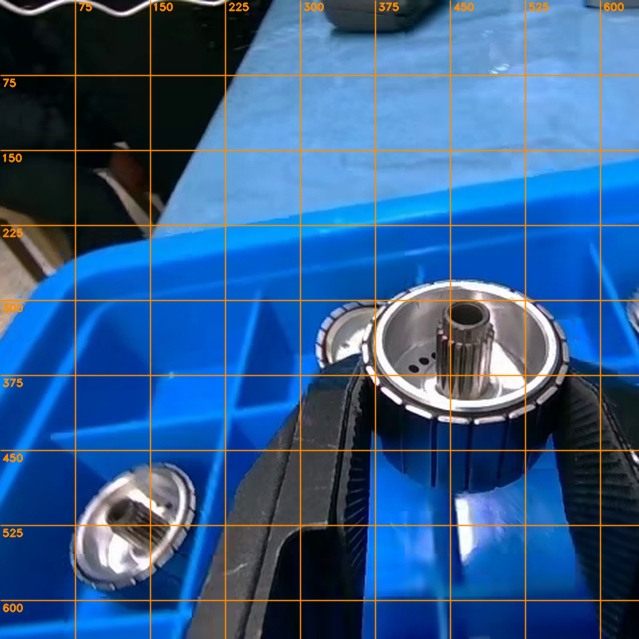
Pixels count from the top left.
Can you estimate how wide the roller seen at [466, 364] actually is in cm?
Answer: 3.0
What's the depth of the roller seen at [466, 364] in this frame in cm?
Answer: 8.3
